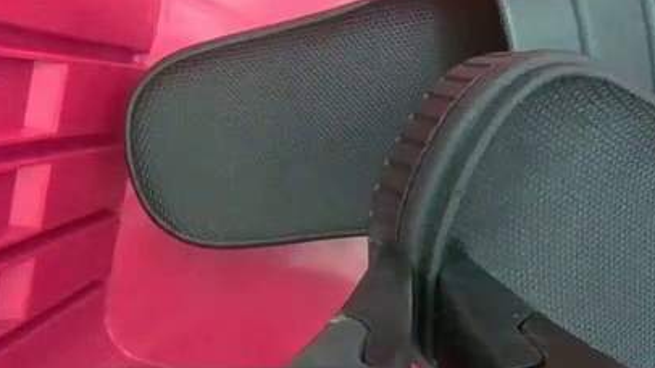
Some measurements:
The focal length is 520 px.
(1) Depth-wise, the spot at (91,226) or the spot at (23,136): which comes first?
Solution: the spot at (23,136)
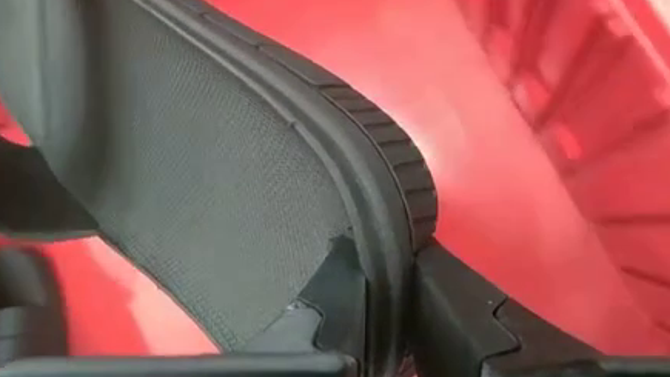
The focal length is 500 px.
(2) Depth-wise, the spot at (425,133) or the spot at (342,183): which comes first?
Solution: the spot at (342,183)
